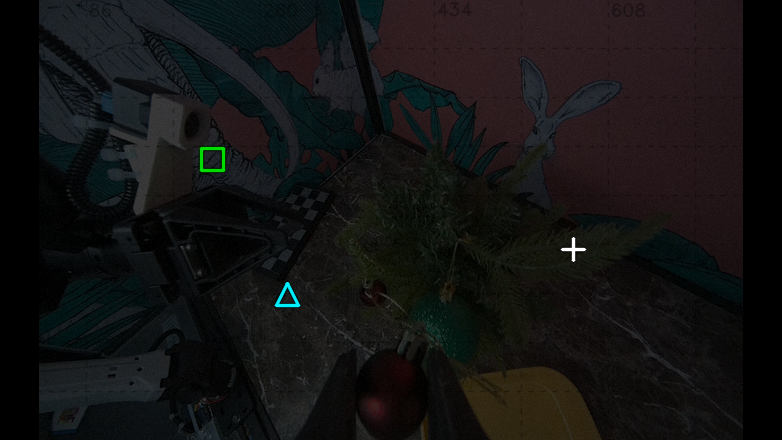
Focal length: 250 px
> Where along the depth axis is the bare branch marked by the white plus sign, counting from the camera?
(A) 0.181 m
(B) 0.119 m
A
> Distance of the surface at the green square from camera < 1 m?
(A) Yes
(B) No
A
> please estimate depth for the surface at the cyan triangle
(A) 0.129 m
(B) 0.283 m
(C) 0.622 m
C
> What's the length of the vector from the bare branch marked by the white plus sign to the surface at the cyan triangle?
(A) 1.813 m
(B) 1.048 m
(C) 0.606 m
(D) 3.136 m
C
